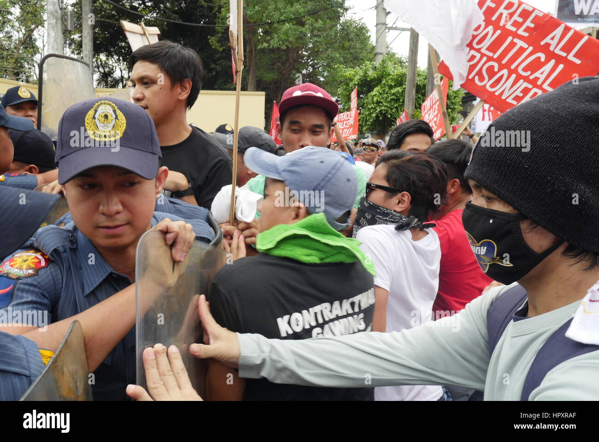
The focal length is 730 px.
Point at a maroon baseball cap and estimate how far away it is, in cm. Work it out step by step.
Location: (308, 98)
Endpoints: (283, 95), (338, 105)
Span in pixels = √((338 - 283)² + (105 - 95)²) = 56 px
True span ≈ 17.8 cm
Depth = focal length × true span / span in pixels = 730 × 17.8 / 56 = 232.0 cm
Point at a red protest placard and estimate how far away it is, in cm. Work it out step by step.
Location: (435, 110)
Endpoints: (435, 138), (443, 78)
Span in pixels = √((443 - 435)² + (138 - 78)²) = 61 px
True span ≈ 33.2 cm
Depth = focal length × true span / span in pixels = 730 × 33.2 / 61 = 397.3 cm
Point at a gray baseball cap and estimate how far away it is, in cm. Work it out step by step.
Location: (313, 179)
Endpoints: (249, 148), (355, 201)
Span in pixels = √((355 - 249)² + (201 - 148)²) = 119 px
True span ≈ 23.5 cm
Depth = focal length × true span / span in pixels = 730 × 23.5 / 119 = 144.2 cm
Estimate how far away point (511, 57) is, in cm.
255.9
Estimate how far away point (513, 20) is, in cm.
254.9
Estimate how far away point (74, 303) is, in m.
1.336
